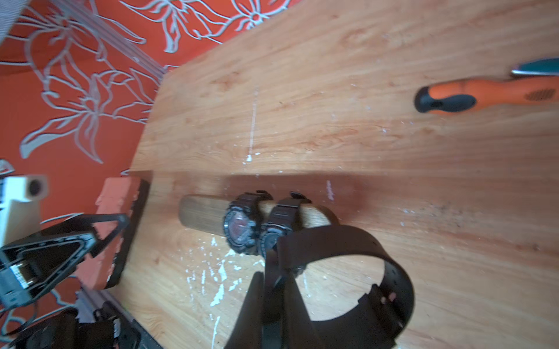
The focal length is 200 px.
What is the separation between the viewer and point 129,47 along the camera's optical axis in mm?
730

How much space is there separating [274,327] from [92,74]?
91.5cm

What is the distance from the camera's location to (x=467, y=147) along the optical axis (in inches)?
8.36

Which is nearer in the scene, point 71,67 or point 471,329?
point 471,329

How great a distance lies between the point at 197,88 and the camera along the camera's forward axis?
60.5 cm

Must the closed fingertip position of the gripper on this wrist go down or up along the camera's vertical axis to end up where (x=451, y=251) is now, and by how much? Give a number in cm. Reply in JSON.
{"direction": "down", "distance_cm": 2.5}

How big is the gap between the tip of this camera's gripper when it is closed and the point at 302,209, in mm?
110

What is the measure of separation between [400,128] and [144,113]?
87.0 cm

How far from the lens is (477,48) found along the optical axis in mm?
236

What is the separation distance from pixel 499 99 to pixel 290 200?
0.760 feet

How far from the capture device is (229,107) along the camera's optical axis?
1.579 feet

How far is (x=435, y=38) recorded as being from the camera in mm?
265

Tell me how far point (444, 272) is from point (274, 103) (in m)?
0.34

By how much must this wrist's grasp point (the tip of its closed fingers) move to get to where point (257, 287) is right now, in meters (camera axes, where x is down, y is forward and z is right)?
(-0.005, -0.014, -0.007)

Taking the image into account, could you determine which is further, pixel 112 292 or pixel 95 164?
pixel 95 164

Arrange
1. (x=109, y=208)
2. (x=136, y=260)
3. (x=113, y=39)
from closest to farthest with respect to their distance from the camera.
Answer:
(x=136, y=260), (x=109, y=208), (x=113, y=39)

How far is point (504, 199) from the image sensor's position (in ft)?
0.61

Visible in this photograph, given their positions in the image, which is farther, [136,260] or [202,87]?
[202,87]

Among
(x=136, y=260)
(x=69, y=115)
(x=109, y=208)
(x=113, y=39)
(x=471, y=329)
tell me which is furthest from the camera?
(x=113, y=39)

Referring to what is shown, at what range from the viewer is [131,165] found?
70.5 cm

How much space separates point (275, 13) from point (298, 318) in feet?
2.01

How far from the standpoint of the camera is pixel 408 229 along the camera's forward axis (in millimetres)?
218

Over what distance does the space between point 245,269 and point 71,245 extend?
235mm

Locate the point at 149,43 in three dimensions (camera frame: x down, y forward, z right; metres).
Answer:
(-0.432, 0.712, -0.452)

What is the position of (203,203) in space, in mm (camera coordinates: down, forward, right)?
(46, 289, -103)

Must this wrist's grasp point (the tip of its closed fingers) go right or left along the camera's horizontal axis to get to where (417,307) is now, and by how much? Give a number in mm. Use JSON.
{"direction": "right", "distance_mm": 144}

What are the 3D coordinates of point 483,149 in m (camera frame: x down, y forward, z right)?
(-0.020, 0.205, 0.220)
